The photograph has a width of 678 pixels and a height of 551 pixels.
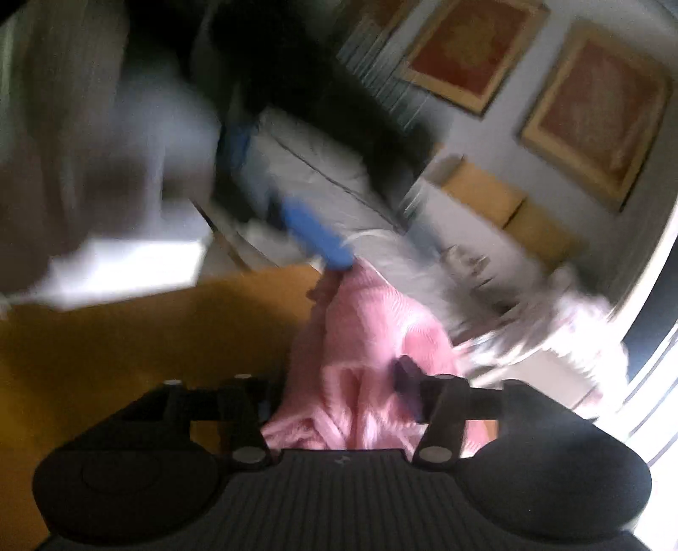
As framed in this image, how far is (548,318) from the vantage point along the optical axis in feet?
2.12

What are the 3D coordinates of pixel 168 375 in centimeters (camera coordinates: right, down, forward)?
(-10.3, 5.1, 16.4)

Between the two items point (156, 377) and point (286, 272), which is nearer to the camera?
point (156, 377)

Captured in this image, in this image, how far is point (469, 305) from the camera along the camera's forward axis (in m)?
0.99

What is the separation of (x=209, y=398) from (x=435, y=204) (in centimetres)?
152.6

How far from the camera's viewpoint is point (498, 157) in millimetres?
1439

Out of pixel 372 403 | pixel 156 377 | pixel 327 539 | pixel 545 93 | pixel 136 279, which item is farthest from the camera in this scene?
pixel 545 93

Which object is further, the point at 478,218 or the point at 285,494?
the point at 478,218

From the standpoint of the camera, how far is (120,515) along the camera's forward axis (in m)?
0.03

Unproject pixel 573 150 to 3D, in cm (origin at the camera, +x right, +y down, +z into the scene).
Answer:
(119.0, -71.2, 119.1)

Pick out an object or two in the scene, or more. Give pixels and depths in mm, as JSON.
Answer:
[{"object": "pink ribbed knit garment", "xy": [373, 365], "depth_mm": 130}]

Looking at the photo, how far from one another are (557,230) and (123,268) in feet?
5.28

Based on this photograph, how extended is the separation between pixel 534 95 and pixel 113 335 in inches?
77.70

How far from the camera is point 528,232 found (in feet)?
4.26

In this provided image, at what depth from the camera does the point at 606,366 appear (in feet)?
1.86

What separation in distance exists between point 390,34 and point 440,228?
5.043 feet

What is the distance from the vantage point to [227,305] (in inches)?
9.80

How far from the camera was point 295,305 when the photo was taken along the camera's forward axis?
306 mm
